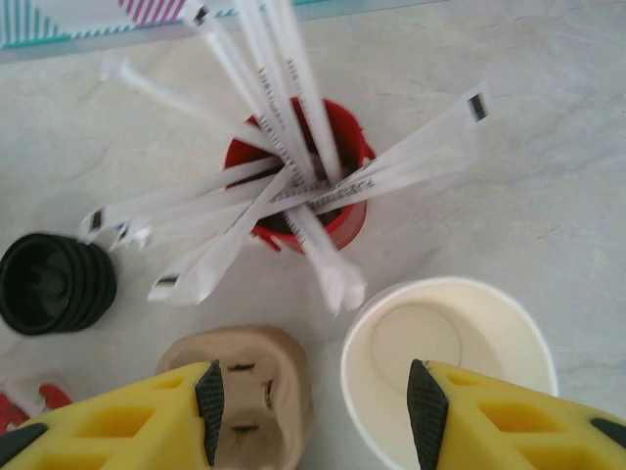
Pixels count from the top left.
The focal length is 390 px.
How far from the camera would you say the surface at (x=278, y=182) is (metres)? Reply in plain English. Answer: The estimated depth of the surface at (x=278, y=182) from the camera is 0.255 m.
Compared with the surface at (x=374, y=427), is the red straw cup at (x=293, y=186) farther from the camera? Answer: Yes.
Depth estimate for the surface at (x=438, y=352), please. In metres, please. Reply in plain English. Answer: Relative to the camera, the surface at (x=438, y=352) sits at a depth of 0.264 m.
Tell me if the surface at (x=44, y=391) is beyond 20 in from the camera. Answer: No.
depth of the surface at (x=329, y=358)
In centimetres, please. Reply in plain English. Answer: Seen from the camera, the surface at (x=329, y=358) lies at a depth of 33.7 cm.
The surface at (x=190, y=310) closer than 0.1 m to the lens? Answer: No.
